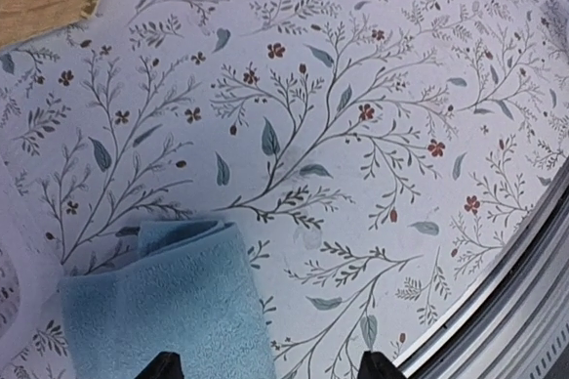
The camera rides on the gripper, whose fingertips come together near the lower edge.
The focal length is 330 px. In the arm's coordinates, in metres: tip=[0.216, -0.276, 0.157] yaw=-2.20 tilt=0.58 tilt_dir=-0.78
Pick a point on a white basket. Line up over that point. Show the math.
White basket: at (9, 273)
Where the gripper would land: (253, 302)
Error right in the picture ≈ -0.218 m
Error up in the picture ≈ 0.007 m
Picture right, in the arm's axes = (cos(yaw), sin(yaw)) = (cos(-2.20), sin(-2.20)) = (-0.589, -0.808)
Picture up, in the arm's axes = (-sin(yaw), cos(yaw)) = (0.808, -0.589)
Move = error right × picture right + error up × picture up = -0.218 × (-0.589, -0.808) + 0.007 × (0.808, -0.589) = (0.134, 0.172) m
Target = tip + move = (0.216, -0.276) + (0.134, 0.172) = (0.350, -0.104) m
Distance to move = √(0.134² + 0.172²) = 0.218 m
Lined up to begin with (within 0.02 m)? 0.218 ≥ 0.02, so no
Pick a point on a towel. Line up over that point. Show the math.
Towel: at (184, 300)
Where the gripper would land: (253, 302)
Error right in the picture ≈ -0.043 m
Error up in the picture ≈ 0.005 m
Picture right, in the arm's axes = (cos(yaw), sin(yaw)) = (cos(-2.20), sin(-2.20)) = (-0.589, -0.808)
Picture up, in the arm's axes = (-sin(yaw), cos(yaw)) = (0.808, -0.589)
Move = error right × picture right + error up × picture up = -0.043 × (-0.589, -0.808) + 0.005 × (0.808, -0.589) = (0.029, 0.032) m
Target = tip + move = (0.216, -0.276) + (0.029, 0.032) = (0.245, -0.244) m
Distance to move = √(0.029² + 0.032²) = 0.043 m
Lined up to begin with (within 0.02 m)? 0.043 ≥ 0.02, so no
